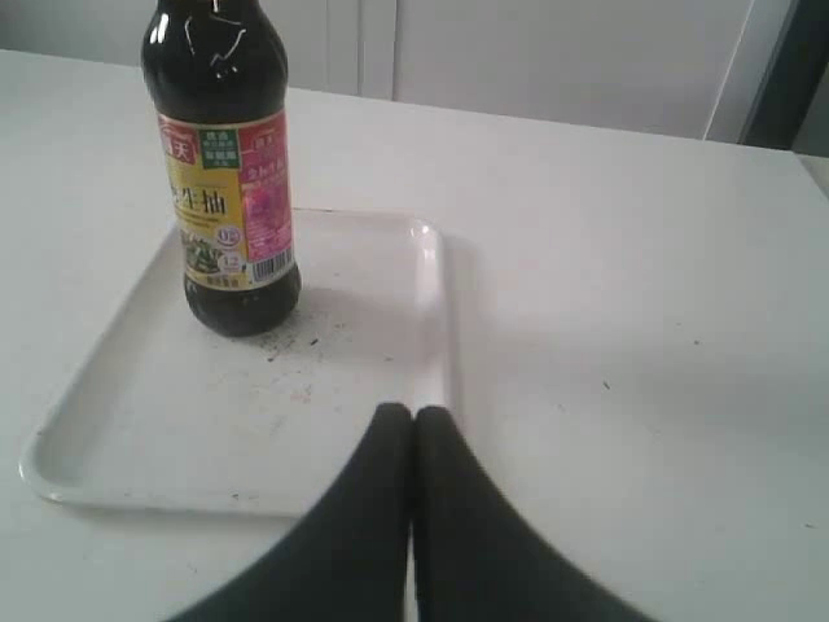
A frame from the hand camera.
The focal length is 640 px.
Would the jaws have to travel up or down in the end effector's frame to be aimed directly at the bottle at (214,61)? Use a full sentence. In the tool frame, pointing straight at the bottle at (214,61) requires the gripper to move up.
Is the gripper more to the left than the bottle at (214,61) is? No
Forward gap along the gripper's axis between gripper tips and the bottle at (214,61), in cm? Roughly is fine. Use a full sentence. The approach-axis offset between the TCP and the bottle at (214,61) is 20 centimeters.
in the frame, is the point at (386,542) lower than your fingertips Yes.
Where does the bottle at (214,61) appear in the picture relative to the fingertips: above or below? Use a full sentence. In the picture, the bottle at (214,61) is above the fingertips.
